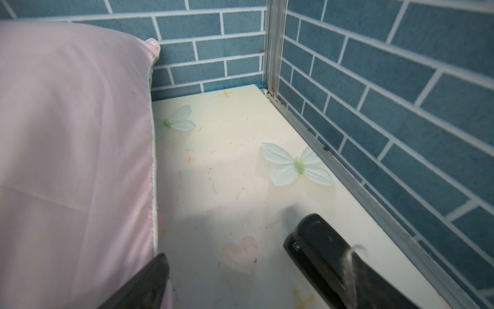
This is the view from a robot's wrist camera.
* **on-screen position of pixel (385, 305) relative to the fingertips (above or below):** below
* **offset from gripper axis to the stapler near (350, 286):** 4.9 cm to the right, 0.1 cm down
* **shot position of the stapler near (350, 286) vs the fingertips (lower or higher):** lower
